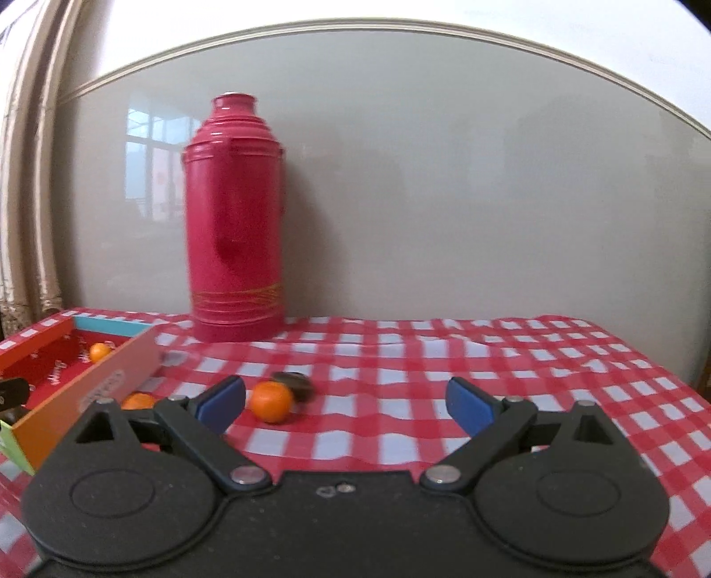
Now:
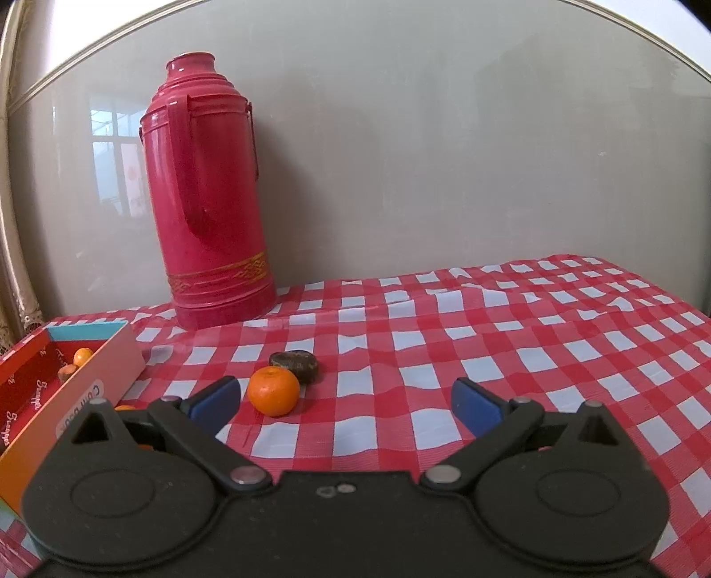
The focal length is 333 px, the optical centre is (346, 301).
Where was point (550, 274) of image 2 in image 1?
[536, 333]
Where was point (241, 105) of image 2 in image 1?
[276, 149]
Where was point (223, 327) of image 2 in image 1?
[234, 343]
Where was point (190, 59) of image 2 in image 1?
[235, 99]
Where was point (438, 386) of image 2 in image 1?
[410, 417]
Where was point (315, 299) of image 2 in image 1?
[318, 331]
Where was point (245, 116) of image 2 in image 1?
[278, 160]
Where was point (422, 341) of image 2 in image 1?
[403, 380]
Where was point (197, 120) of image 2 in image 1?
[236, 159]
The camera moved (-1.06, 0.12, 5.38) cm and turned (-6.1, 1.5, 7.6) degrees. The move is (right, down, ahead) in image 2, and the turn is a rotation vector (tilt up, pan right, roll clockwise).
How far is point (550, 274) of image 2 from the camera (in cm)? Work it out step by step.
In image 1: (536, 333)
Lens distortion: too large to triangulate
Estimated depth ≈ 43.9 cm
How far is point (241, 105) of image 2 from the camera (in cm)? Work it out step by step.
In image 1: (276, 149)
Lens distortion: too large to triangulate
Estimated depth ≈ 34.4 cm
